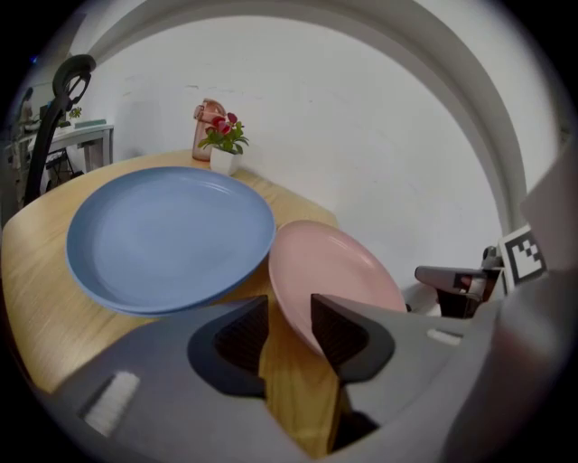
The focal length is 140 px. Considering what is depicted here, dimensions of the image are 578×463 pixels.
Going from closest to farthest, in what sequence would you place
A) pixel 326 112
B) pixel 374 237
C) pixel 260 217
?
1. pixel 260 217
2. pixel 326 112
3. pixel 374 237

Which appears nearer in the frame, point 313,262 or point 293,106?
point 313,262

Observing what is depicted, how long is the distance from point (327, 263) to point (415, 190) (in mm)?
470

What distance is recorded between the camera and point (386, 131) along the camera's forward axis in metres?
0.318

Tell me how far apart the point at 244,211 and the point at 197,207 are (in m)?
0.073

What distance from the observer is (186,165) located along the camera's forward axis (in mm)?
295

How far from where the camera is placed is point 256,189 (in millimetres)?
350

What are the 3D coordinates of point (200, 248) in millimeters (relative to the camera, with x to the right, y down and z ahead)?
(-105, 22, 141)

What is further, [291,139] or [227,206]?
[291,139]

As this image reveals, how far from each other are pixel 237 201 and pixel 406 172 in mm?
532

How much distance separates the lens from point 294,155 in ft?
1.313

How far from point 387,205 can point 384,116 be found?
30.4 centimetres

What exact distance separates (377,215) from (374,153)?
0.221 meters

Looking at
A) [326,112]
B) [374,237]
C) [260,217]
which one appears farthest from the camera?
[374,237]

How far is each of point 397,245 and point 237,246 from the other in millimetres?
635

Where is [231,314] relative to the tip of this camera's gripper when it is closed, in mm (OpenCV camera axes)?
(-41, -7, -46)

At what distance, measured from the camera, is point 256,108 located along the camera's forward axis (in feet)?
1.100

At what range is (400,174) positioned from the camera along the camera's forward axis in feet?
1.225

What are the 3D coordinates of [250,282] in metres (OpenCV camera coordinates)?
(-0.049, 0.064, 0.153)

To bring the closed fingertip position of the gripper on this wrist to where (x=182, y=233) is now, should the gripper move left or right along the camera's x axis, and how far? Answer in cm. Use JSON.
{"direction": "left", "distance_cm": 14.3}

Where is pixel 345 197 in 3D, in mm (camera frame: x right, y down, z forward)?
(187, -111, 443)

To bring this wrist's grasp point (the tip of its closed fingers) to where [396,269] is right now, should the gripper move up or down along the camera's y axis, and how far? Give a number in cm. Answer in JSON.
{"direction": "down", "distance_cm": 14.4}

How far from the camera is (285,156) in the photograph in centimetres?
40.5

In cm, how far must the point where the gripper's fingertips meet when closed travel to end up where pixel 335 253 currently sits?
16.2

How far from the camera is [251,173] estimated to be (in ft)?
1.427

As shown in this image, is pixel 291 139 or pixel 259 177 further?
pixel 259 177

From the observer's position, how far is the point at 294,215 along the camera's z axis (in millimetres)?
327
